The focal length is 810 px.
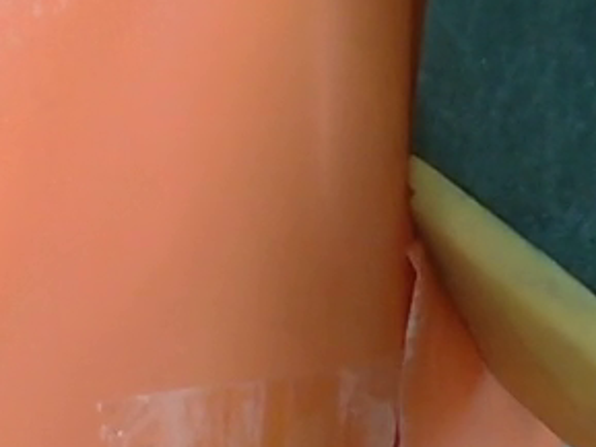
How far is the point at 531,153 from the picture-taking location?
0.227 ft

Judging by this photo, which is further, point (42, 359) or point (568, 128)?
point (42, 359)

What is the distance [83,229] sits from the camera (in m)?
0.097

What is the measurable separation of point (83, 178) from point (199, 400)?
33 millimetres

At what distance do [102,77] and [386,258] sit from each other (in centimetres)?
4.4

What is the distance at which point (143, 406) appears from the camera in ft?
0.281

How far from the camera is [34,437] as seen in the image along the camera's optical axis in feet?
0.310

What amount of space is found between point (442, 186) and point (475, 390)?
0.097 feet

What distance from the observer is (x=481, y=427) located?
96 millimetres

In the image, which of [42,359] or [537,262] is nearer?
[537,262]

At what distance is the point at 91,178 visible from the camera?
0.097m

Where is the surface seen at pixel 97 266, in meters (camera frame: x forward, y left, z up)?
(0.094, 0.024, -0.005)

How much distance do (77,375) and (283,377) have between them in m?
0.029

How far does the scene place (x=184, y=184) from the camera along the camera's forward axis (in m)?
0.088

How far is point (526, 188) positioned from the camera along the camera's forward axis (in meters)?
0.070

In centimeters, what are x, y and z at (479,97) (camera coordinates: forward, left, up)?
(7.2, -1.5, 1.0)

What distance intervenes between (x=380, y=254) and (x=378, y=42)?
21mm

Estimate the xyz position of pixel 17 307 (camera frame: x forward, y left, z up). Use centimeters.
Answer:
(10.0, 3.6, -1.1)

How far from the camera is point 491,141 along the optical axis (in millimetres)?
72
